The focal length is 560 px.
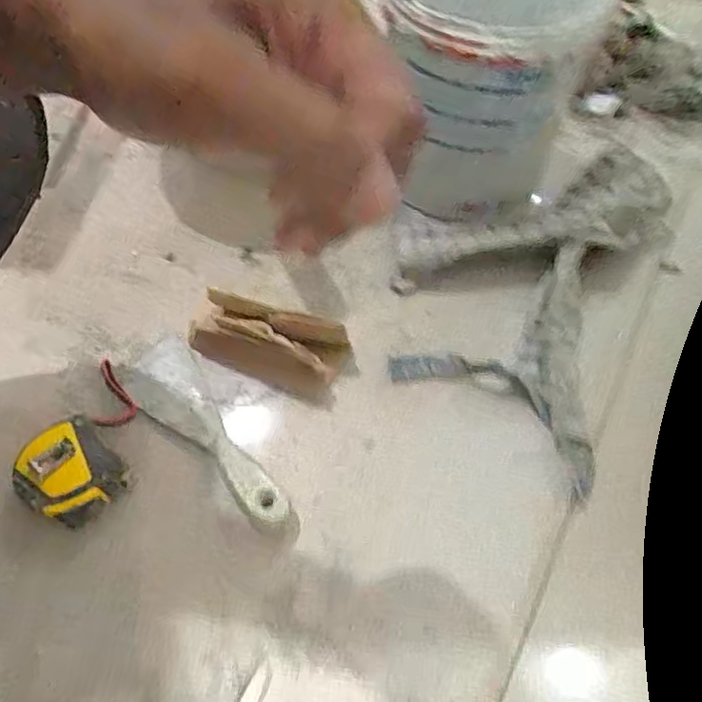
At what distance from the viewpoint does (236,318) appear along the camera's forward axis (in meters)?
0.491

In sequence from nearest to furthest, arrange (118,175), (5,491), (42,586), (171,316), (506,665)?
1. (506,665)
2. (42,586)
3. (5,491)
4. (171,316)
5. (118,175)

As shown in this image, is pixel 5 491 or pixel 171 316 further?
pixel 171 316

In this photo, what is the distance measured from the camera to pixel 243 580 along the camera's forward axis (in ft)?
1.340

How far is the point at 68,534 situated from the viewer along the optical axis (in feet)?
1.414

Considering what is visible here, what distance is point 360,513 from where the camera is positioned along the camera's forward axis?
17.17 inches

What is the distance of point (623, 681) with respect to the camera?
0.370 meters

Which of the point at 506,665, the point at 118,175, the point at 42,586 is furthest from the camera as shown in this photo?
the point at 118,175

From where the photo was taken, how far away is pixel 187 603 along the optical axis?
1.319 feet

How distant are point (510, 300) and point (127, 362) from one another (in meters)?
0.350

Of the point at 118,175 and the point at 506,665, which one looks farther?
the point at 118,175

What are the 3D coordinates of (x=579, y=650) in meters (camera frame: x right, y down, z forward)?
(0.155, 0.202, 0.377)

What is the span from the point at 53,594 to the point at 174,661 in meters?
0.107

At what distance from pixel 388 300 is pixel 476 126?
17.3cm

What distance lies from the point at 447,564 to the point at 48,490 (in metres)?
0.299

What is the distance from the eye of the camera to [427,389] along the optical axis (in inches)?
19.00

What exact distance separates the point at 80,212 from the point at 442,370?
1.360 feet

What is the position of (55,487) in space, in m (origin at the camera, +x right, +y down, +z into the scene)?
(-0.217, 0.100, 0.410)

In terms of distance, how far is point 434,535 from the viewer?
16.66 inches

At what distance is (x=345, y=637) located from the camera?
389 mm

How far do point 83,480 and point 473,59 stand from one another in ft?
1.462

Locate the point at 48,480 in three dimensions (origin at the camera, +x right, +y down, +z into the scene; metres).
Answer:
(-0.223, 0.096, 0.412)

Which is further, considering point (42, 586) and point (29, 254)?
point (29, 254)
